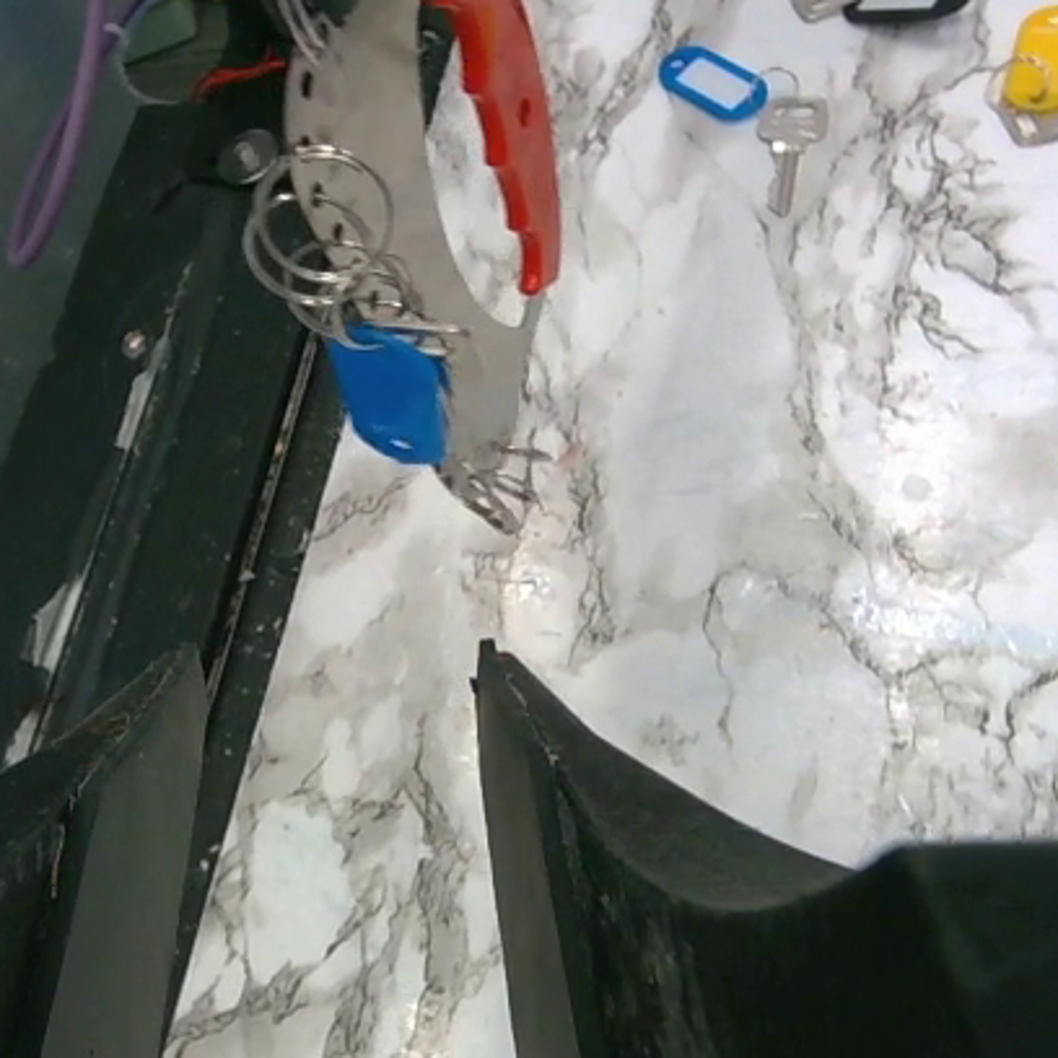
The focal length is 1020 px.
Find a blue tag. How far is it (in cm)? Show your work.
Location: (392, 385)
Opposite edges: (349, 410), (448, 380)
Apparent size = sqrt((448 - 349)**2 + (410 - 380)**2) = 103 px
Actual size ~ 2.1 cm
Distance = focal length * actual size / apparent size = 1020 * 2.1 / 103 = 20.8 cm
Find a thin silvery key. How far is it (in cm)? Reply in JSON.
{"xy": [1028, 125], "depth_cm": 35.3}
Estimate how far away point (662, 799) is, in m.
0.092
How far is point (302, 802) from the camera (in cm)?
35.1
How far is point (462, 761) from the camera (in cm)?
33.8
